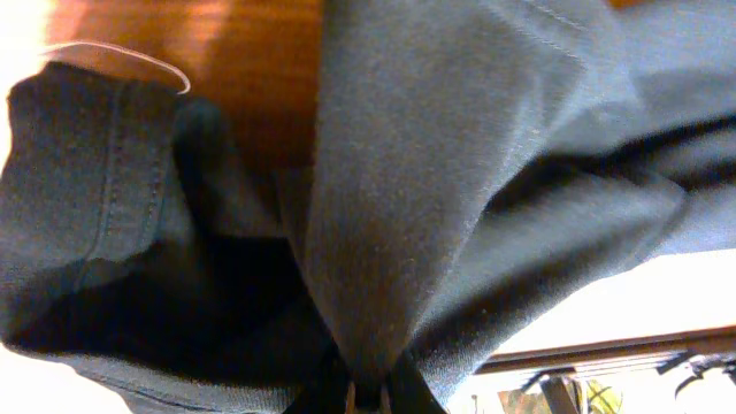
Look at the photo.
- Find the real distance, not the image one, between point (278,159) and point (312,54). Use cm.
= 5.2
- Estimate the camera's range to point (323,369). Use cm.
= 6.7
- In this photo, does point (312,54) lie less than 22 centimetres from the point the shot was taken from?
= yes
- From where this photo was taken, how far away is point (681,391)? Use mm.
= 467
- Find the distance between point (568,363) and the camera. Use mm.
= 409
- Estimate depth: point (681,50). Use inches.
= 6.1
